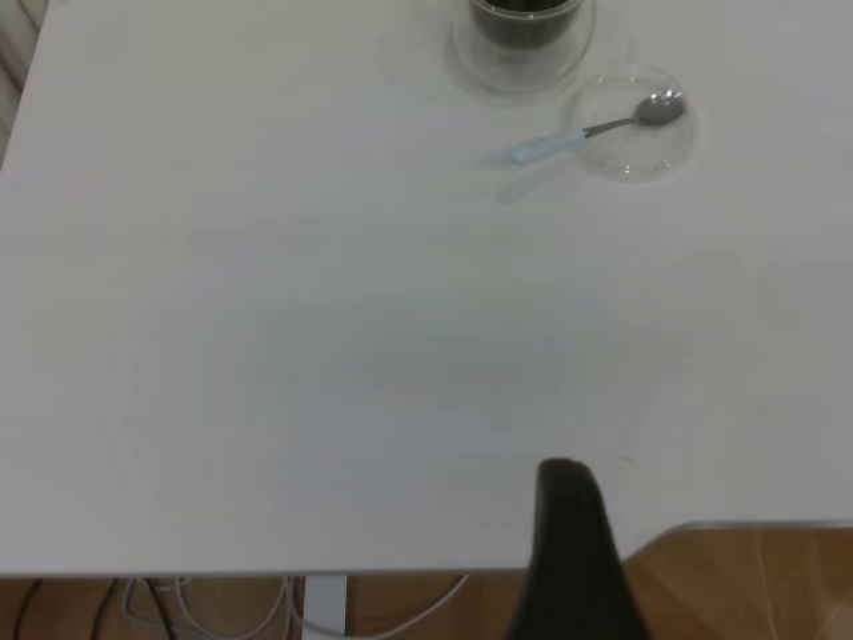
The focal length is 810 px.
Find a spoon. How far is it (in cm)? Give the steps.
Pixel: (661, 107)
Endpoints: (511, 158), (683, 101)
Span in pixels = √((683 - 511)² + (158 - 101)²) = 181 px
Physical span ≈ 12.9 cm
Depth = focal length × physical span / span in pixels = 810 × 12.9 / 181 = 57.7 cm
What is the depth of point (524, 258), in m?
0.537
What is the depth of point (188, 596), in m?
1.209
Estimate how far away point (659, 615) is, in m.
1.221
